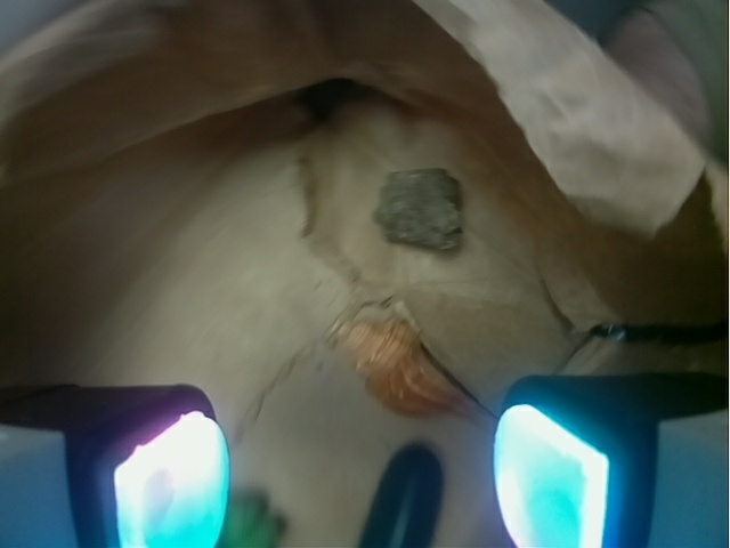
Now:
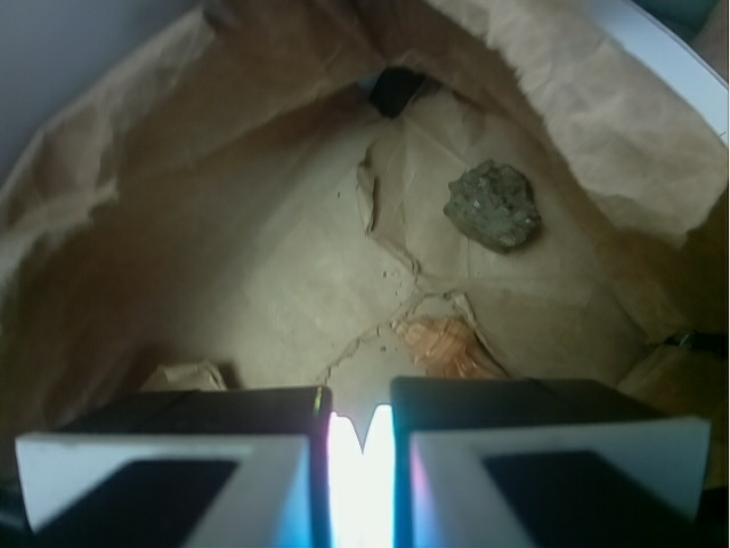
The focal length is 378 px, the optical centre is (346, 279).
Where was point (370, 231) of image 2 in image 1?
[303, 237]
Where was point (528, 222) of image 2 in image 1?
[459, 226]
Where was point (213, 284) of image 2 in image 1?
[118, 306]
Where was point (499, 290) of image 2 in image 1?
[435, 294]
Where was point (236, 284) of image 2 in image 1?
[146, 304]
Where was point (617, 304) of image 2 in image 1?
[545, 301]
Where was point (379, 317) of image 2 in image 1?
[314, 333]
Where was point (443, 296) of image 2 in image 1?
[381, 304]
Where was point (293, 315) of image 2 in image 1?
[217, 336]
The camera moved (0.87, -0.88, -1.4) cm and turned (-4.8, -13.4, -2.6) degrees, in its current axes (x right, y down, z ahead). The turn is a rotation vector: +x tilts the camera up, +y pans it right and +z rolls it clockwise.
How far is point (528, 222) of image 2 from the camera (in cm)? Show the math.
Same point in image 1: (459, 226)
Lens distortion: small
Without the rotation = (459, 226) rotated by (4.8, 13.4, 2.6) degrees = (571, 194)
Shift in x = 571 − 528 = 43 px
Pixels from centre = 571 − 346 = 225 px
Depth = (focal length × move right − pixels from centre × move ahead) ÷ shift = (378 × 0.87 − 225 × (-1.4)) ÷ 43 = (328.86 − (-315)) ÷ 43 = 643.86 ÷ 43 = 15.0 cm
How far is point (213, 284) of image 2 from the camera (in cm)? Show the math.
Same point in image 1: (118, 306)
Lens distortion: small
Without the rotation = (118, 306) rotated by (4.8, 13.4, 2.6) degrees = (225, 266)
Shift in y = 266 − 284 = -18 px
Pixels from centre = 266 − 279 = -13 px
Depth = (focal length × move down − pixels from centre × move ahead) ÷ shift = (378 × (-0.88) − (-13) × (-1.4)) ÷ (-18) = (-332.64 − 18.2) ÷ (-18) = -350.84 ÷ (-18) = 19.5 cm
